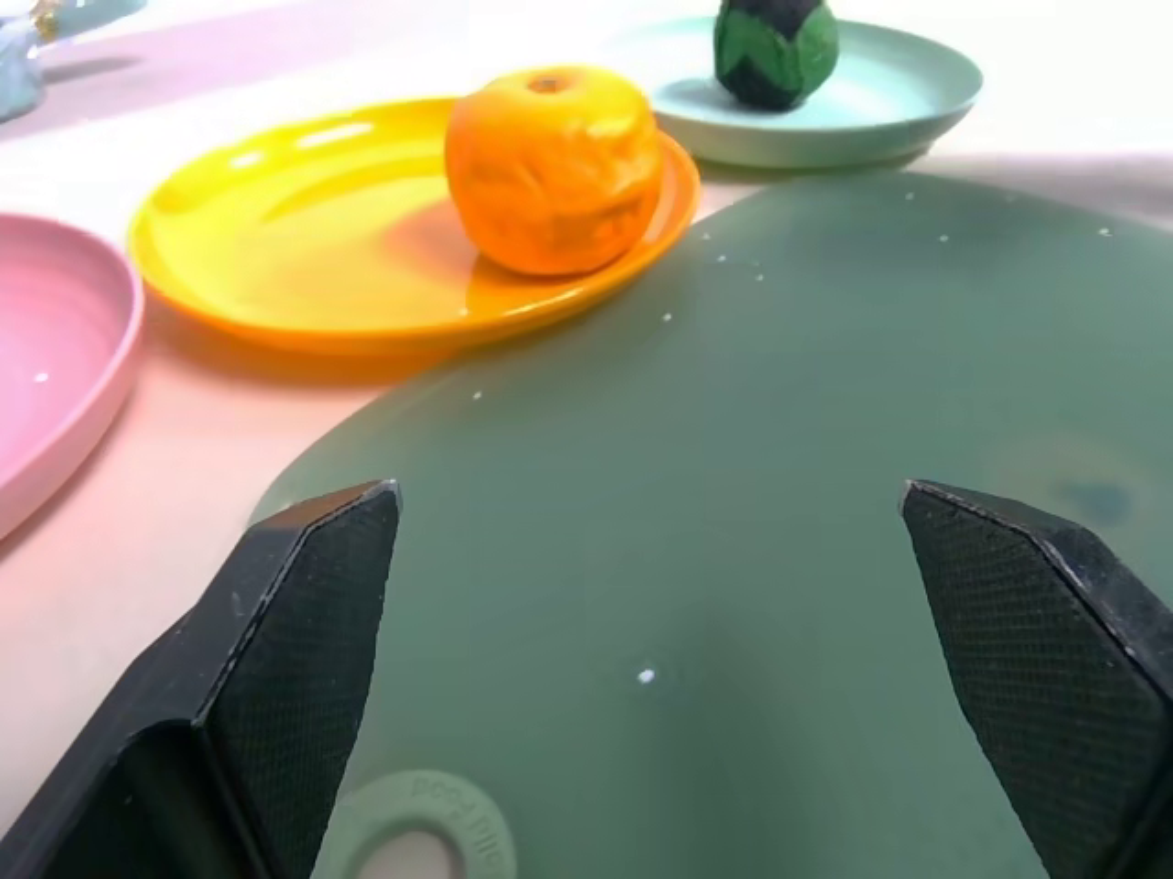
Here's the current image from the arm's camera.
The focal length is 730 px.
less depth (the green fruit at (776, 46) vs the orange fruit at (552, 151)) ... The orange fruit.
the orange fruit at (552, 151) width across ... 6.8cm.
